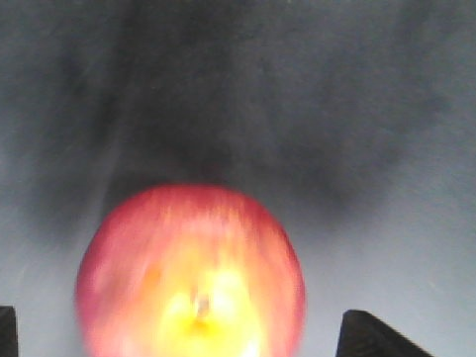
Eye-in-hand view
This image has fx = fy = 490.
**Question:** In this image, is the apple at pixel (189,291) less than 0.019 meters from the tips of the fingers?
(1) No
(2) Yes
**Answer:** (1) No

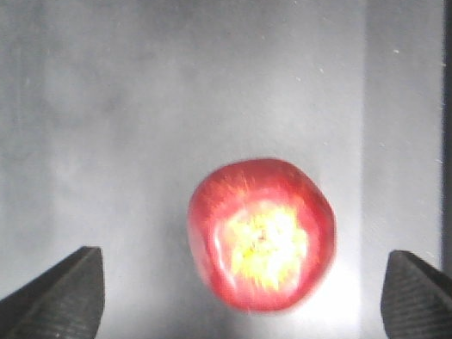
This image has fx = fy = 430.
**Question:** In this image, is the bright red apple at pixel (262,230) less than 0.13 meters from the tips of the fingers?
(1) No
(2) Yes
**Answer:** (2) Yes

